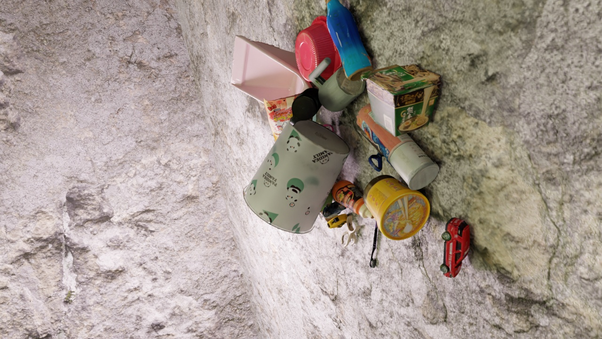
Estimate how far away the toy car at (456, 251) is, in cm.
83.7
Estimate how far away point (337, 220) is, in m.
1.27
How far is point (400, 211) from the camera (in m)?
0.90
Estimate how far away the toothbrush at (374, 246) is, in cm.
116.6
